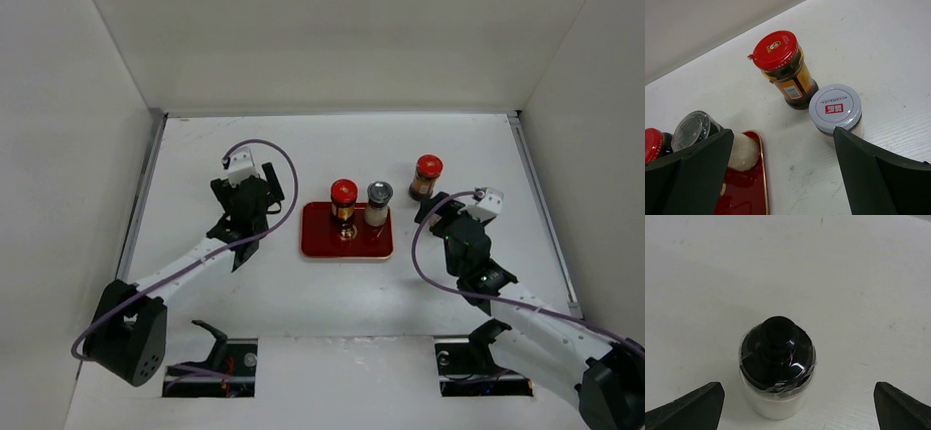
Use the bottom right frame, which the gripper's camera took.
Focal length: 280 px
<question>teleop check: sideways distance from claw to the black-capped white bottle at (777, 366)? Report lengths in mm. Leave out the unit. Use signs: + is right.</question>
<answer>-15</answer>
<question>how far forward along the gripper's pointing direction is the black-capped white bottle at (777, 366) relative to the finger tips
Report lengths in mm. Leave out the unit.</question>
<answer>37</answer>
